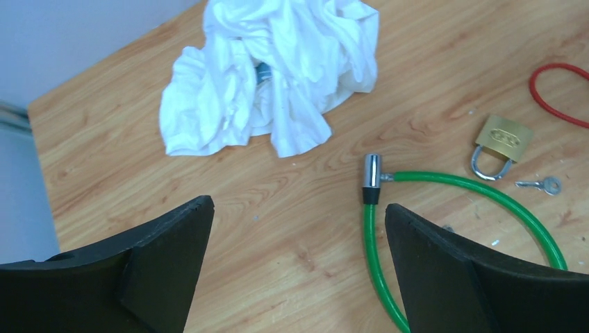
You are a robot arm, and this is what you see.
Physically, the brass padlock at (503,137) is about 7 cm in length.
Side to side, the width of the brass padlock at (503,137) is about 5 cm.
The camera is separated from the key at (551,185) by 32 cm.
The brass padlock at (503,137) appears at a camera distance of 33 cm.
